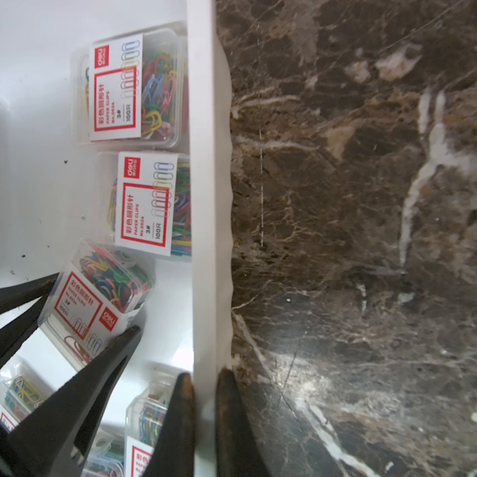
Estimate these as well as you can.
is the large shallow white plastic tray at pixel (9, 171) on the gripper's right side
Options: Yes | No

No

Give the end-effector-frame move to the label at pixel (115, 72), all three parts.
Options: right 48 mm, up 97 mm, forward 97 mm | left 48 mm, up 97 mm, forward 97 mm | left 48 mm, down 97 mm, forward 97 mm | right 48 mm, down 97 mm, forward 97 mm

left 48 mm, up 97 mm, forward 97 mm

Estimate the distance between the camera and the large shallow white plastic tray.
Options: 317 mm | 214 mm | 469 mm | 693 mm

214 mm

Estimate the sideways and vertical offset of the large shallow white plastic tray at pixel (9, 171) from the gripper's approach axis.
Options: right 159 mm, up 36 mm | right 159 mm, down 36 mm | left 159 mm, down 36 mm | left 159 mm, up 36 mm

left 159 mm, up 36 mm

